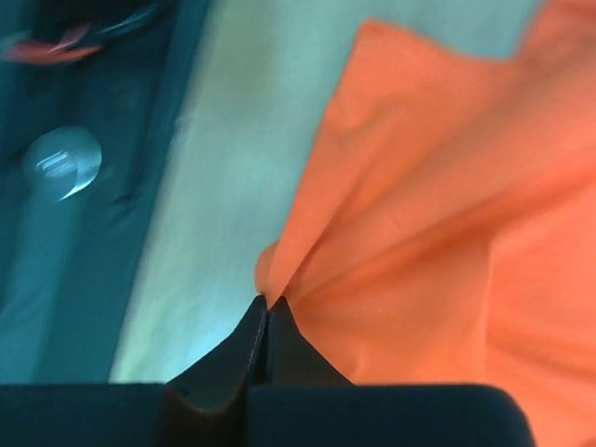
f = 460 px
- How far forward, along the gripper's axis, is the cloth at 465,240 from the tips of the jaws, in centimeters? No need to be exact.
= 3
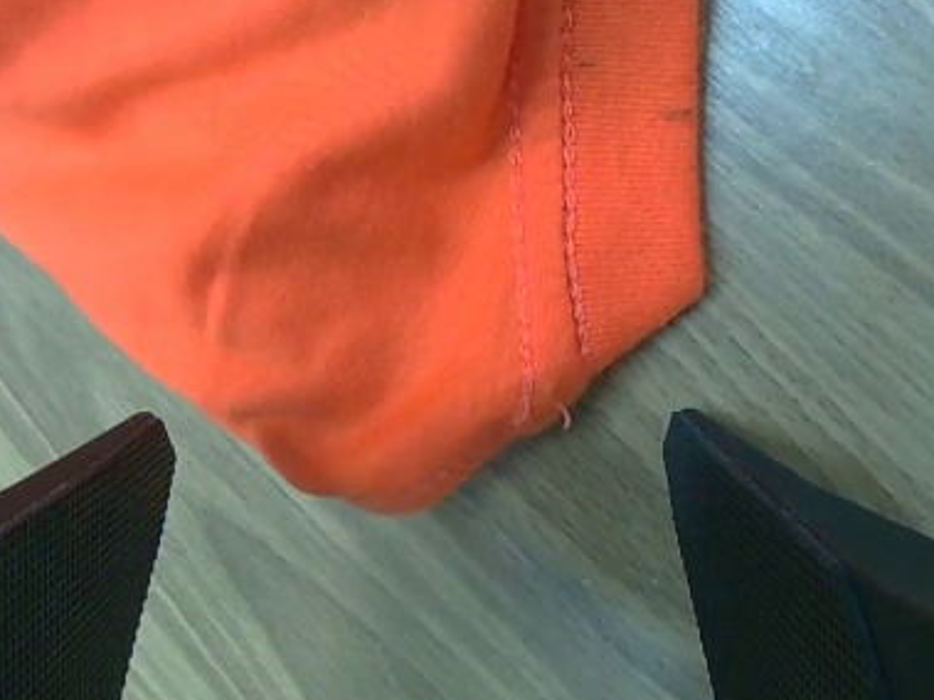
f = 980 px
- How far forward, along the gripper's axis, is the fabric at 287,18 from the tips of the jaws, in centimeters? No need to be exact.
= 4
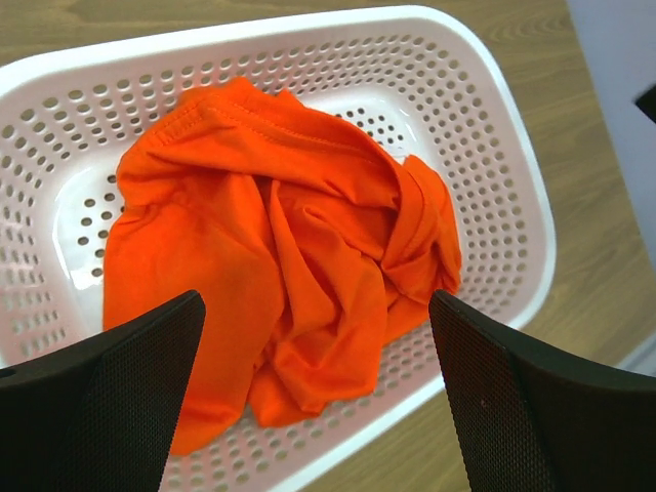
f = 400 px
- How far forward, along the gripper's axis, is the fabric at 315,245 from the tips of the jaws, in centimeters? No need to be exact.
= 7
